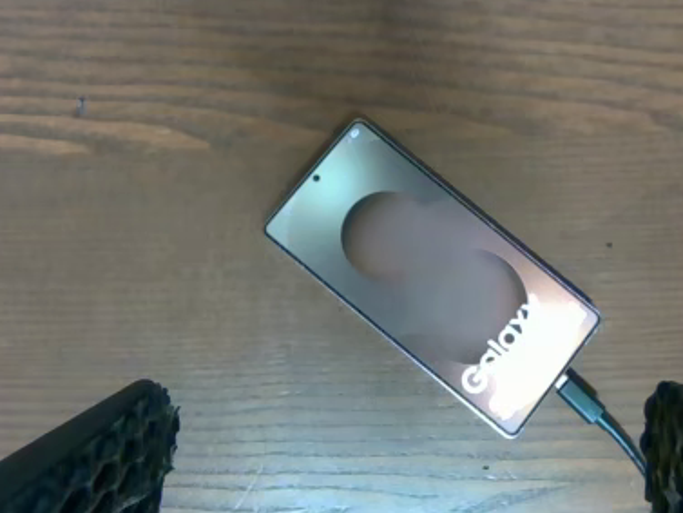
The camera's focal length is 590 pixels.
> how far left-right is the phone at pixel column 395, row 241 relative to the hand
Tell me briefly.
0.009 m left.
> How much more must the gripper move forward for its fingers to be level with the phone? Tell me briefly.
Close to 0.186 m.
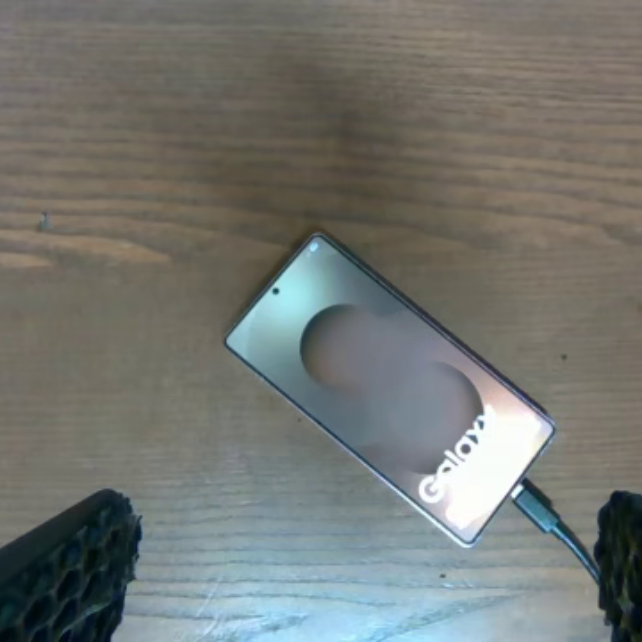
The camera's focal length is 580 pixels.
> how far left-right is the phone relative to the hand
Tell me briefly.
0.003 m right.
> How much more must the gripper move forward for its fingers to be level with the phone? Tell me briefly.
Close to 0.182 m.
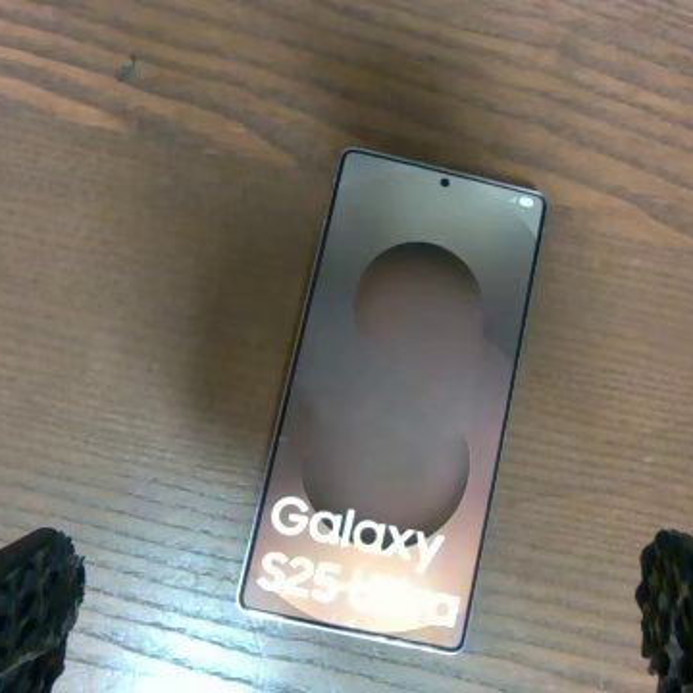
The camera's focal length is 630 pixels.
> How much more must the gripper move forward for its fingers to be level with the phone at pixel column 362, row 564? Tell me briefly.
Close to 0.082 m.
